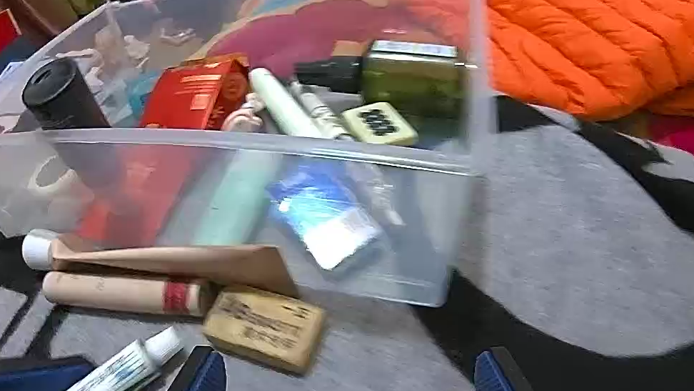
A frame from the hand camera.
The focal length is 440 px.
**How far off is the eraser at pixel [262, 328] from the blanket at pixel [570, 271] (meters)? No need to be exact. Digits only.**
0.12

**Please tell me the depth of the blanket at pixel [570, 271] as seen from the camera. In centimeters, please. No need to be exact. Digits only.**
17

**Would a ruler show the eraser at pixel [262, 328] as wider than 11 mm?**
yes

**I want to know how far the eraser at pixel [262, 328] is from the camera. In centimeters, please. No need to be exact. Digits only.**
15

